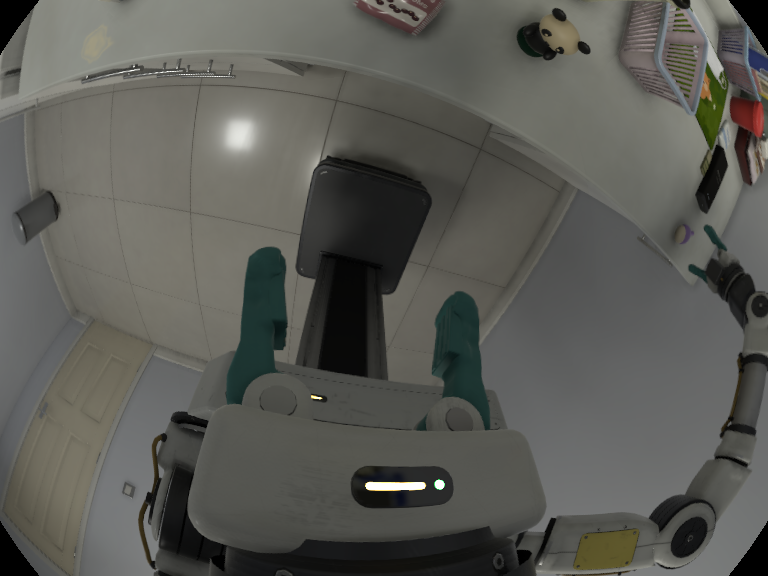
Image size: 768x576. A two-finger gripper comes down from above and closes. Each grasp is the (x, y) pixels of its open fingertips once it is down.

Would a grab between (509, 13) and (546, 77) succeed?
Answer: No

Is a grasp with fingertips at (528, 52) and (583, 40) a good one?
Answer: Yes

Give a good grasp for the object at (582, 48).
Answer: [[537, 5], [570, 67]]

